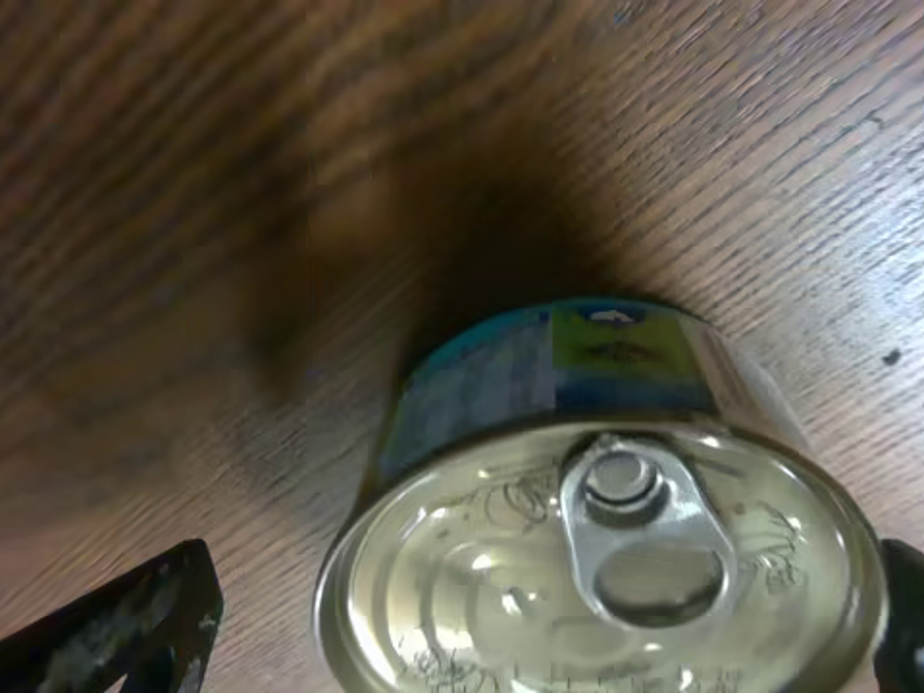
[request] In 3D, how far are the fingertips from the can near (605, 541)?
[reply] Approximately 0.02 m.
